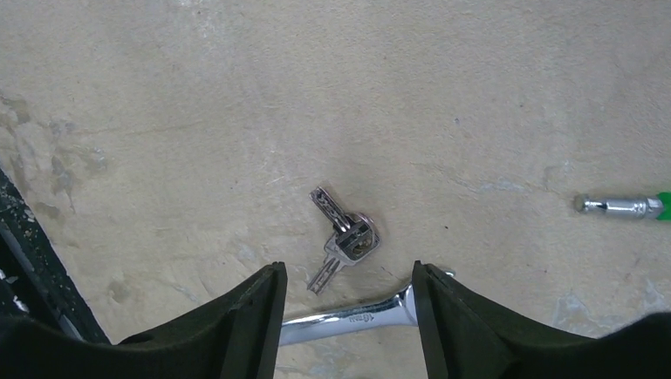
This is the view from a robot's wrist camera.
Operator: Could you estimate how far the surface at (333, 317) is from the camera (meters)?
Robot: The camera is 0.196m from the surface at (333, 317).
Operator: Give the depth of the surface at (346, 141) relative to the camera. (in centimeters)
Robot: 17.6cm or so.
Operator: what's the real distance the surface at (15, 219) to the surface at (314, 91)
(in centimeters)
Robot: I get 18.3cm.
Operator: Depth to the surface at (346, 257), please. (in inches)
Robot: Maybe 7.4in.
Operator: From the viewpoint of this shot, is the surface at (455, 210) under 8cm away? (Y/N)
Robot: N
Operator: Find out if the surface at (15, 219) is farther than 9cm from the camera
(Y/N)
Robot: Y
